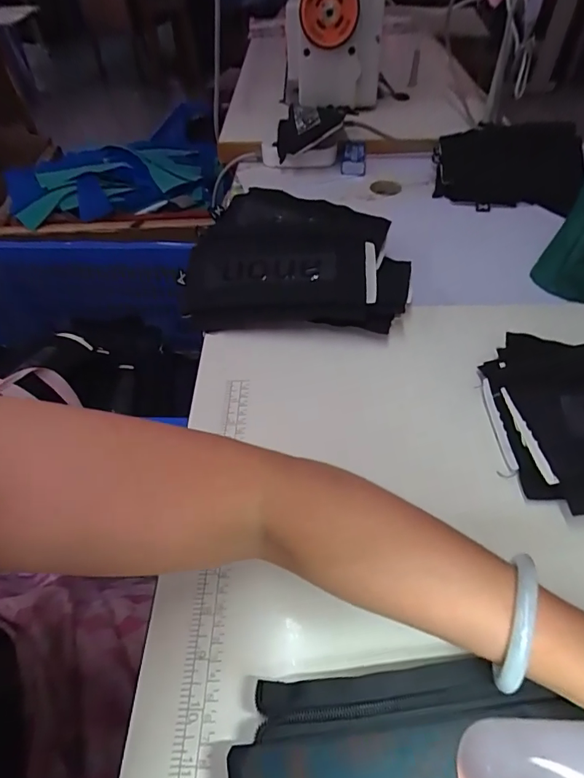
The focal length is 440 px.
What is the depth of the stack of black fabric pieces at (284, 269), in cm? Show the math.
Edge pixels: (188, 263), (411, 267)
True size ≈ 25.9 cm
Size in pixels = sqrt((411 - 188)^2 + (267 - 263)^2) = 223 px
Depth = focal length * true size / size in pixels = 440 * 25.9 / 223 = 51.1 cm
